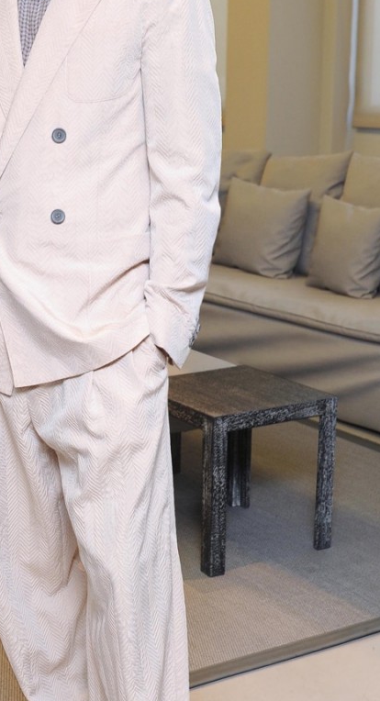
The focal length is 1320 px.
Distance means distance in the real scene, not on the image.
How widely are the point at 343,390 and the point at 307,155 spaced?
6.50 feet

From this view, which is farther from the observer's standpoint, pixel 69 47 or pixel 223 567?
pixel 223 567

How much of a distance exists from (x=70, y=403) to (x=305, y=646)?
1.24 meters

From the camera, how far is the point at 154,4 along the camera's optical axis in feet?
5.62

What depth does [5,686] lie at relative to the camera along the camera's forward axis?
8.41ft

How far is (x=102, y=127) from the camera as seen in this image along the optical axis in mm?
1726

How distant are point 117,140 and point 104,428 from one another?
1.25 feet

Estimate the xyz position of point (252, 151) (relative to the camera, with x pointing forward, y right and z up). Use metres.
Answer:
(5.68, 0.27, 0.85)

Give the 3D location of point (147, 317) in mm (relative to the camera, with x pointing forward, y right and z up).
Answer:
(1754, -57, 45)

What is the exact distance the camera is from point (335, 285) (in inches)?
191

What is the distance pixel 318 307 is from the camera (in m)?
4.67

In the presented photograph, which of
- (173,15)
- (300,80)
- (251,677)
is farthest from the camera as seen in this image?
(300,80)

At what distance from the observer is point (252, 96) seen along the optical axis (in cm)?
641

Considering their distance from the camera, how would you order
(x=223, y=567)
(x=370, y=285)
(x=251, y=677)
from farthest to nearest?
1. (x=370, y=285)
2. (x=223, y=567)
3. (x=251, y=677)

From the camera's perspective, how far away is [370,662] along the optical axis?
276 centimetres

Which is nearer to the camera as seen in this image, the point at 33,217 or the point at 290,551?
the point at 33,217

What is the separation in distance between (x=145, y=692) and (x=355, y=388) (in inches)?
108

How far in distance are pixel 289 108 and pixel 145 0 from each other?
4.73 metres

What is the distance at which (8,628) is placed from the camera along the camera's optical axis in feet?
6.44

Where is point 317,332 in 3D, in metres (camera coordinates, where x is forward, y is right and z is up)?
(4.63, 0.44, 0.06)

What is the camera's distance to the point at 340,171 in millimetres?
5273

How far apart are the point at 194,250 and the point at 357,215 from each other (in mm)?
3186

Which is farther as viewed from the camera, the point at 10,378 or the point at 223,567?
the point at 223,567
